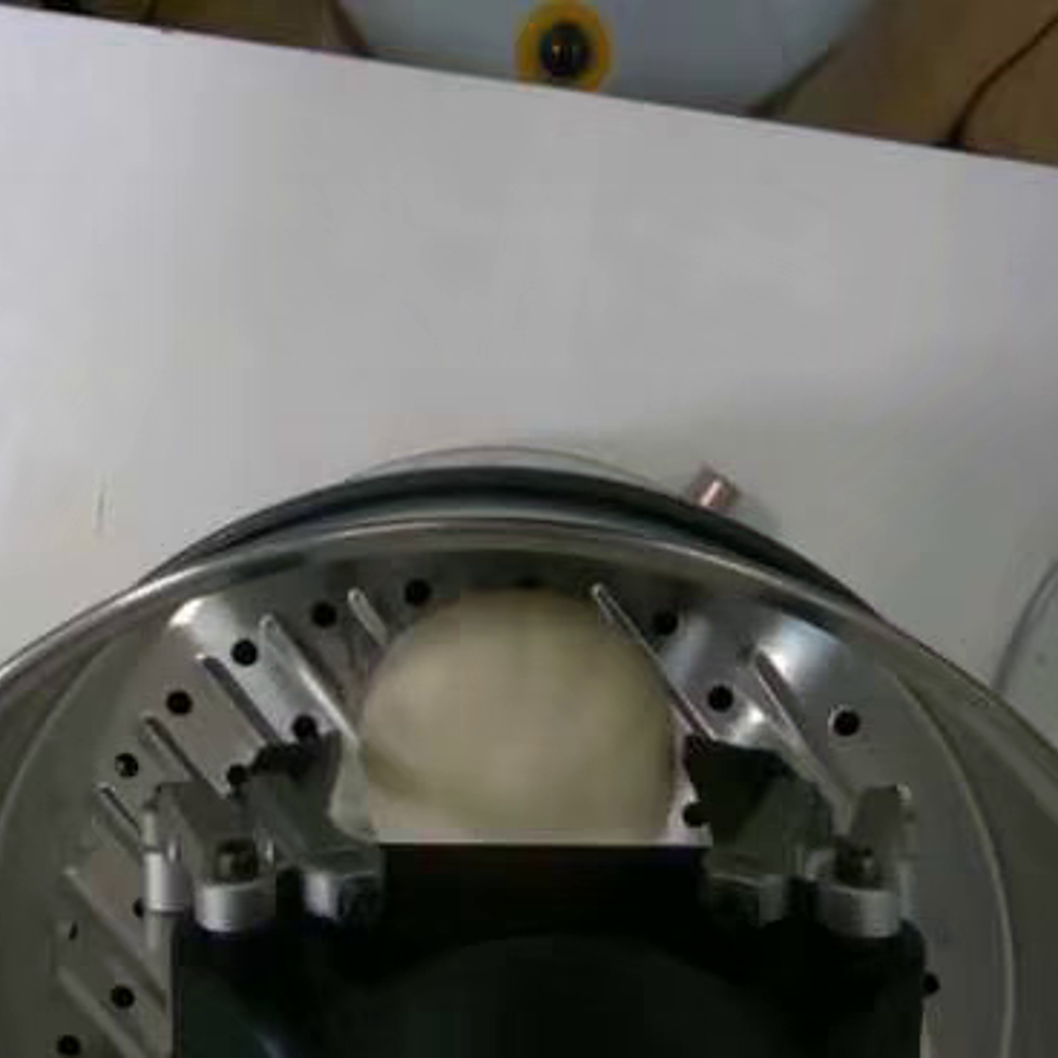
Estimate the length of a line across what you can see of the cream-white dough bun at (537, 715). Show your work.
Actual span: about 7.3 cm
Opposite edges: (360, 715), (674, 715)
Span in pixels = 674 - 360 = 314 px
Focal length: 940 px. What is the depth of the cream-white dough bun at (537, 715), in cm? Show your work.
Distance = focal length * actual span / span in pixels = 940 * 7.3 / 314 = 21.9 cm
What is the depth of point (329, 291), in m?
0.373
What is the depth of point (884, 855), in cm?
13.1
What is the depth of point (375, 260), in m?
0.371
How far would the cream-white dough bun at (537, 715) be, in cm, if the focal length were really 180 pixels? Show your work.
Distance = focal length * actual span / span in pixels = 180 * 7.3 / 314 = 4.2 cm
